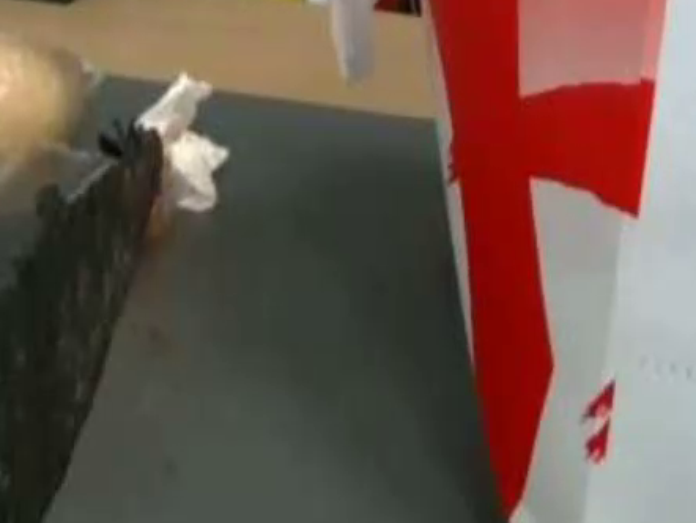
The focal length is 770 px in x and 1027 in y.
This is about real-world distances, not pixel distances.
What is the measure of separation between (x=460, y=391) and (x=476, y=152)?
0.131 metres

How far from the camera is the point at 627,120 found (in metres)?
0.227

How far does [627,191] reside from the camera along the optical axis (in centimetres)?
23.2

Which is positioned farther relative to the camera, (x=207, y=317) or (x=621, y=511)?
(x=207, y=317)

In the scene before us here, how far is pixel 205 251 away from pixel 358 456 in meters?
0.158

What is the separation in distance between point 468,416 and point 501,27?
0.164 m

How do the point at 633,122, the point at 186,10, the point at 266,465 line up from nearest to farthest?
1. the point at 633,122
2. the point at 266,465
3. the point at 186,10

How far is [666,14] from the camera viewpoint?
0.215 m

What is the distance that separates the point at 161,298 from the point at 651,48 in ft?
0.944

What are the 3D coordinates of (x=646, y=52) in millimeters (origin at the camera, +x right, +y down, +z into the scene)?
(89, -47, 220)

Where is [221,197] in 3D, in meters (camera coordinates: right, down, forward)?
(-0.082, -0.032, 0.510)

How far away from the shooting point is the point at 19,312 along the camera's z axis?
8.9 centimetres

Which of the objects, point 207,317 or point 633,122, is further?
point 207,317

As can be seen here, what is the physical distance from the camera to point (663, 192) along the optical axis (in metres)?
0.229

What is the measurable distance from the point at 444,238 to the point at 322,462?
0.576 feet

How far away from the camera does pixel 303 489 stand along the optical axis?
33.6cm

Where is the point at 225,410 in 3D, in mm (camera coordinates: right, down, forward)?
(-56, 50, 367)

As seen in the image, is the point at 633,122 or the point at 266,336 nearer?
the point at 633,122

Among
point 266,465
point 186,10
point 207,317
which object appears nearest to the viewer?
point 266,465

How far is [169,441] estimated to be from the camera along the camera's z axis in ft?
1.156

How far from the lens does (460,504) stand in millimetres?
334

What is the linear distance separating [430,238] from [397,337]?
8.9cm

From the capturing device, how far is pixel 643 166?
0.748ft
